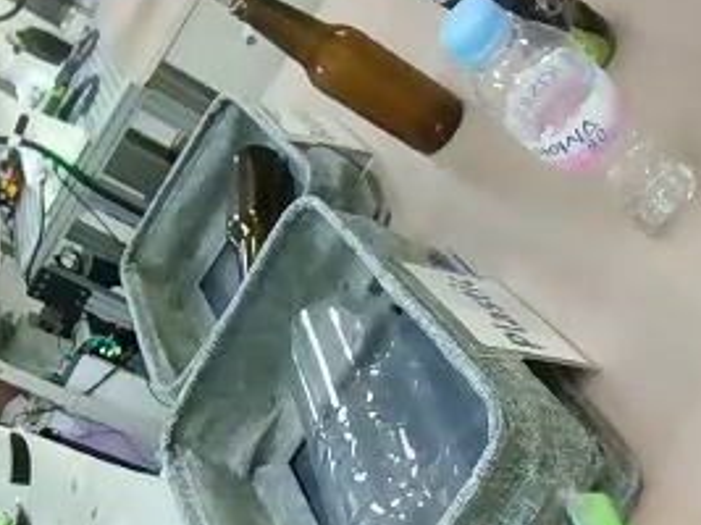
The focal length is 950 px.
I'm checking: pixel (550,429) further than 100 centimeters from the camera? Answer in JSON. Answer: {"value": false}
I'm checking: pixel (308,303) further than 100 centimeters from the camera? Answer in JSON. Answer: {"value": false}
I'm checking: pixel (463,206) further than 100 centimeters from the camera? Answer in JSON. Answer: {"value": false}
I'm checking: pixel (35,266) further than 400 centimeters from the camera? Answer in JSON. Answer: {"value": false}
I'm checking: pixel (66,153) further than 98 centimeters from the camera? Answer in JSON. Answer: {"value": true}
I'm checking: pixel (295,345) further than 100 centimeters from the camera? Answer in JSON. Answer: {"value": false}
